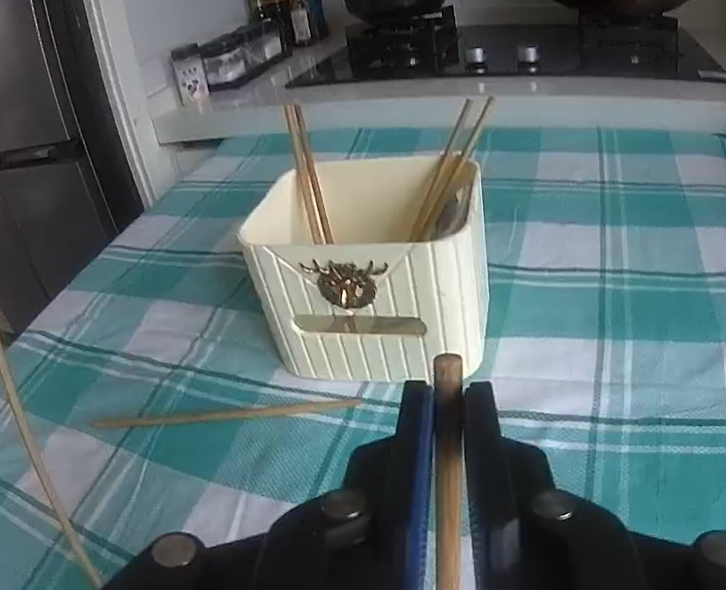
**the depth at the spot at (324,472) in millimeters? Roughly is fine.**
358 mm from the camera.

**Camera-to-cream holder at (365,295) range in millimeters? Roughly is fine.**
The camera is 361 mm from the cream holder at (365,295).

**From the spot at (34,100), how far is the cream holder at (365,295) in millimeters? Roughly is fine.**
About 1012 mm apart.

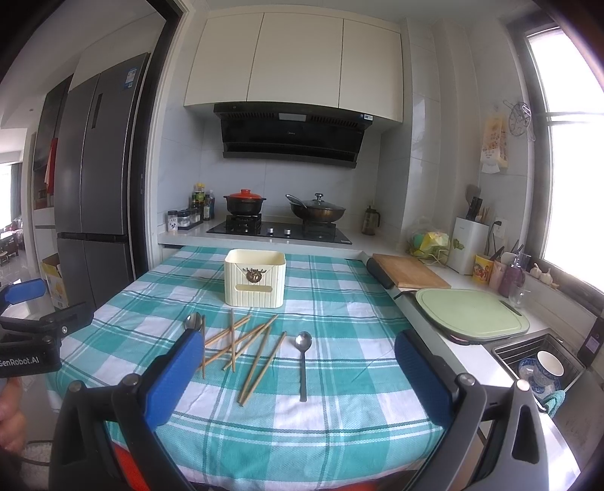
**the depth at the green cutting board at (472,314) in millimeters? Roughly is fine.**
499 mm from the camera.

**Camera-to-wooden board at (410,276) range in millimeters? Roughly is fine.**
The camera is 733 mm from the wooden board at (410,276).

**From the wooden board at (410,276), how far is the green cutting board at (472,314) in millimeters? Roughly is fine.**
About 271 mm apart.

